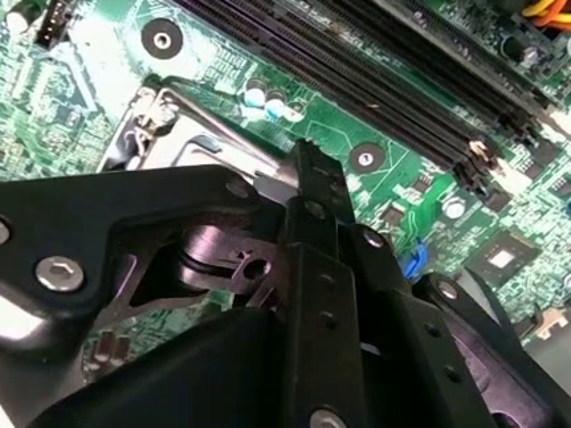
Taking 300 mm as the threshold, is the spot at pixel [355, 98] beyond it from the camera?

no

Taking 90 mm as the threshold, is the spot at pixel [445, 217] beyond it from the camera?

yes

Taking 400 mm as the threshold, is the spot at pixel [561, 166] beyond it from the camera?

no

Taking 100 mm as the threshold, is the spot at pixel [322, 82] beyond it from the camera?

yes

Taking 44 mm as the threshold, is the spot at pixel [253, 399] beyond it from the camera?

yes

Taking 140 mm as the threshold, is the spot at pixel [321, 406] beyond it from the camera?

no

